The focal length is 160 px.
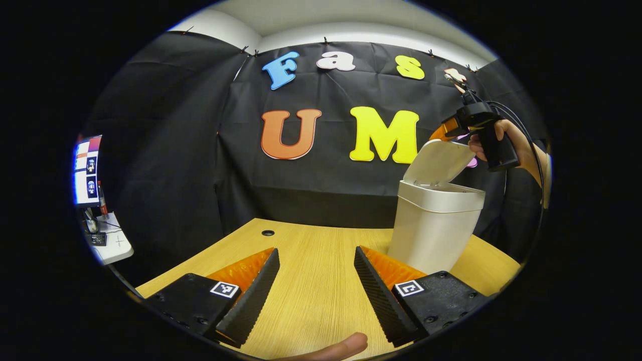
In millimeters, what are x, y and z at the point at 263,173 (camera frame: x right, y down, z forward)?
(-248, -55, 674)

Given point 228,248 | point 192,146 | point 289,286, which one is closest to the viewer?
point 289,286

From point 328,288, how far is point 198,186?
0.666m

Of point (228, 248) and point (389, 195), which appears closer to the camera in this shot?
point (228, 248)

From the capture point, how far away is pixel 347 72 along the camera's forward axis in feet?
2.054

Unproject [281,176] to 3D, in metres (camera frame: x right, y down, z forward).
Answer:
(-0.161, -0.037, 0.667)

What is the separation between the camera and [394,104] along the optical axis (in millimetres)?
604

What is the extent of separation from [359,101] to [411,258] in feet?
2.345

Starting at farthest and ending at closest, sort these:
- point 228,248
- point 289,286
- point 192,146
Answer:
point 192,146
point 228,248
point 289,286

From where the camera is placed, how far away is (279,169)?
66.9cm

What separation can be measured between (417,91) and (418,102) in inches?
3.59

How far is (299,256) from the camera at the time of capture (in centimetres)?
40.5

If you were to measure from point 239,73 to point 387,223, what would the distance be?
3.893 ft

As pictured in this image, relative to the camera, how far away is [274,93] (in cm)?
67.4

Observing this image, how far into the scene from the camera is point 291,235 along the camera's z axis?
1.786ft

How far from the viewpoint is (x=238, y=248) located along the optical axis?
1.299ft

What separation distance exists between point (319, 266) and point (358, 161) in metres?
0.473

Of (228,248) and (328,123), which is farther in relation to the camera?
(328,123)

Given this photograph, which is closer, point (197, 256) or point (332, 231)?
point (197, 256)

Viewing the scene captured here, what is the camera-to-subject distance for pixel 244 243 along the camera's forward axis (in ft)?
1.419

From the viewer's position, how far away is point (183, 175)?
483mm

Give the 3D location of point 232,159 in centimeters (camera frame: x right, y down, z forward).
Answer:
(-39.8, -13.1, 65.4)

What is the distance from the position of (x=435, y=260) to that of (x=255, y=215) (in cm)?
71.5
